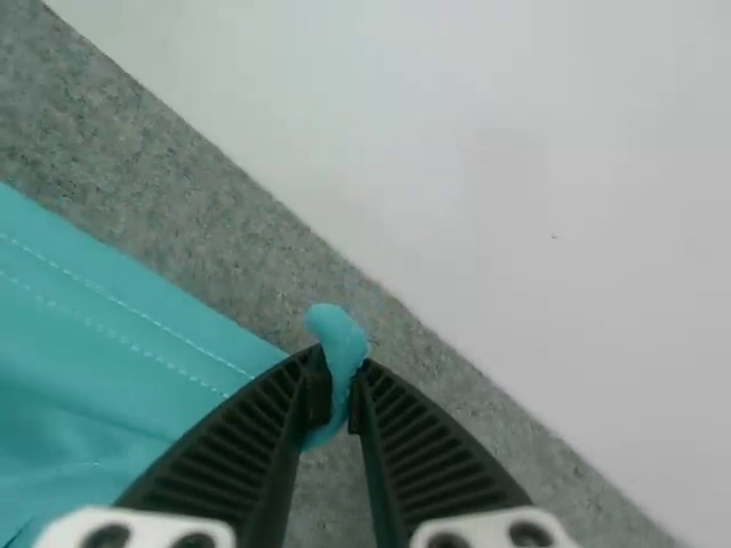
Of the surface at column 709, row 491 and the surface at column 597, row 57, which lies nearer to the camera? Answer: surface at column 597, row 57
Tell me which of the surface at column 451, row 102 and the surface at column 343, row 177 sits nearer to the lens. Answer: surface at column 451, row 102
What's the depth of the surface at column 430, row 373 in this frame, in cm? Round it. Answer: 36
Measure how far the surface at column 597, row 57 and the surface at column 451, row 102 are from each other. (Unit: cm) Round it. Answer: 7
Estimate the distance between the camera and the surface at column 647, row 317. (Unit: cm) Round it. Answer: 33
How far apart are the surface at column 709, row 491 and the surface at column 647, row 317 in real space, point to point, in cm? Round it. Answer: 19
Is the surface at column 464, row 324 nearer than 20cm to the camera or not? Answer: no
